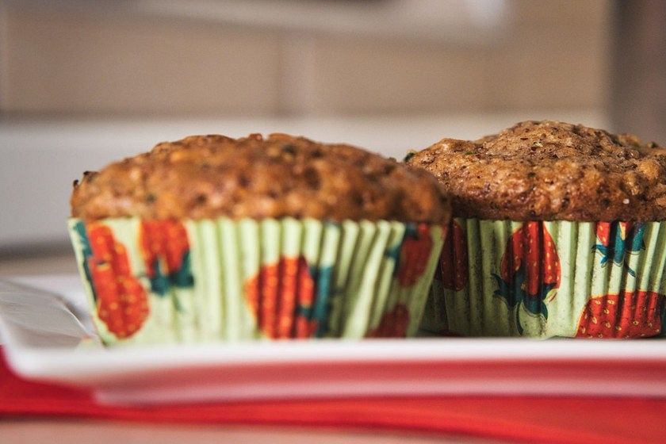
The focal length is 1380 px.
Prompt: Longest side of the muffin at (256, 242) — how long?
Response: It's about 6.8 cm long.

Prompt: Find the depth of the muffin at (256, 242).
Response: Around 24.9 cm.

